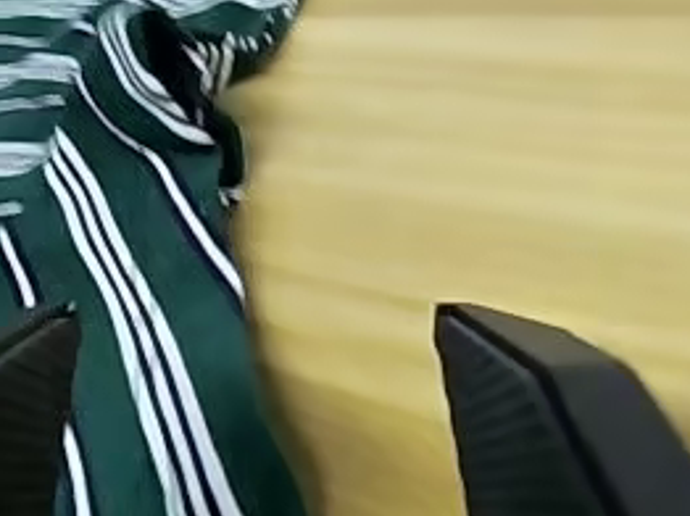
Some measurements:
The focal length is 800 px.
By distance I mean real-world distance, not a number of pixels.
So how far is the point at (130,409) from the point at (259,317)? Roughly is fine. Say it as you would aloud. Three centimetres
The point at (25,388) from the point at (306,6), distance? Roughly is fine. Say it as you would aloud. Fifteen centimetres
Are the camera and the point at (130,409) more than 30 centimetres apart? Nope
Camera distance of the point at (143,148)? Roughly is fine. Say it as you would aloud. Seventeen centimetres
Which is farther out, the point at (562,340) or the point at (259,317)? The point at (259,317)
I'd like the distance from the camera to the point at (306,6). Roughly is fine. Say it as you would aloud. Twenty-one centimetres
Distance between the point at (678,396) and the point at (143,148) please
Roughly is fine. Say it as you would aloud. Eleven centimetres
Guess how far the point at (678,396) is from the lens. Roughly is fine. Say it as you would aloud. Twelve centimetres
